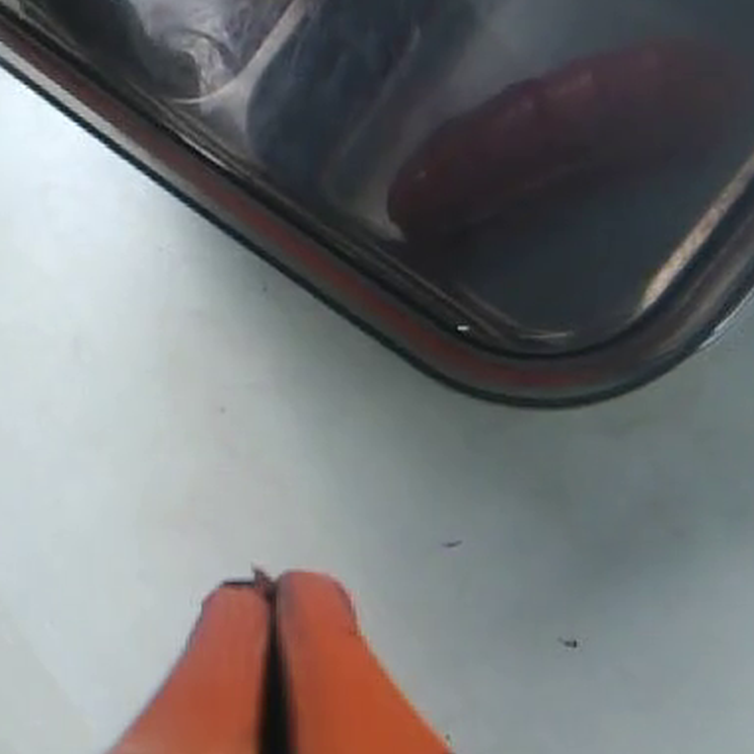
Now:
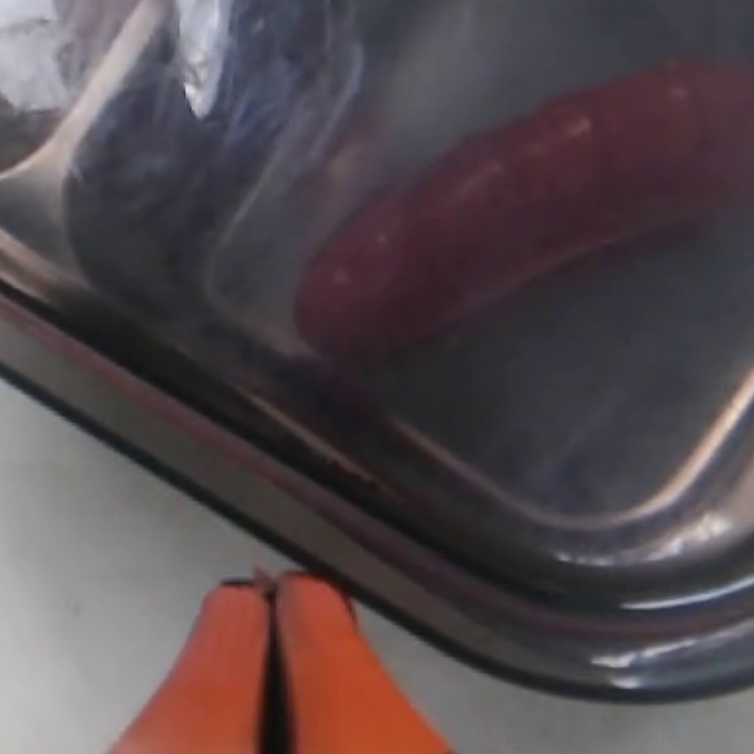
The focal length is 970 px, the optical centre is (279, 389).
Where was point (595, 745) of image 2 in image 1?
[578, 505]
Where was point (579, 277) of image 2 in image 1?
[589, 189]
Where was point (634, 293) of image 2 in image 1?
[626, 201]
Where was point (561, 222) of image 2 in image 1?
[575, 145]
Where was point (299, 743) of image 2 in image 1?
on the gripper
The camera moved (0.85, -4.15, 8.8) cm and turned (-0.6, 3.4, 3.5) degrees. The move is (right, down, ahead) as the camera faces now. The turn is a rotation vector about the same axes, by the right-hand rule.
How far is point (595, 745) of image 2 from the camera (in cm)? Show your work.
Same point in image 1: (578, 505)
Lens distortion: small
Without the rotation = (578, 505) rotated by (0.6, -3.4, -3.5) degrees = (522, 476)
Disparity in y = 476 - 745 = -269 px
Pixels from centre = 476 - 389 = 87 px
Depth = (focal length * move down - pixels from centre * move ahead) / disparity = (970 * (-4.15) - 87 * 8.8) / (-269) = (-4025.5 - 765.6) / (-269) = -4791.1 / (-269) = 17.8 cm
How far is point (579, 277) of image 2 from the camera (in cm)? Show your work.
Same point in image 1: (589, 189)
Lens distortion: small
Without the rotation = (589, 189) rotated by (0.6, -3.4, -3.5) degrees = (515, 165)
Disparity in y = 165 - 277 = -112 px
Pixels from centre = 165 - 389 = -224 px
Depth = (focal length * move down - pixels from centre * move ahead) / disparity = (970 * (-4.15) - (-224) * 8.8) / (-112) = (-4025.5 - (-1971.2)) / (-112) = -2054.3 / (-112) = 18.3 cm
